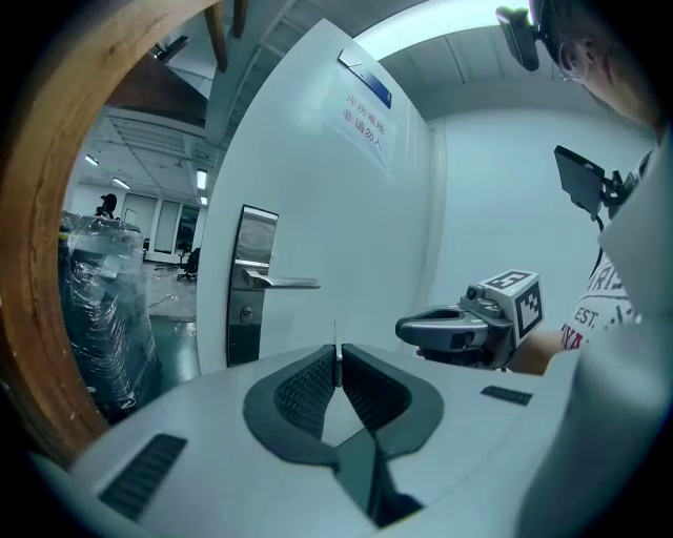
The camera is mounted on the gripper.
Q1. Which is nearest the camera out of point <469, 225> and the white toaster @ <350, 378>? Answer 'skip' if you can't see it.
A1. skip

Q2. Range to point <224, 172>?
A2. The z-distance from the camera to point <224, 172> is 8.8 in.

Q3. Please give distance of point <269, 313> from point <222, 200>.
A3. The actual distance between point <269, 313> and point <222, 200> is close to 9.5 in.

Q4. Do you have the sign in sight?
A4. yep

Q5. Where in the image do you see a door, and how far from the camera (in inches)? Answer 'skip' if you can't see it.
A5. <347, 243>, 17.0 in

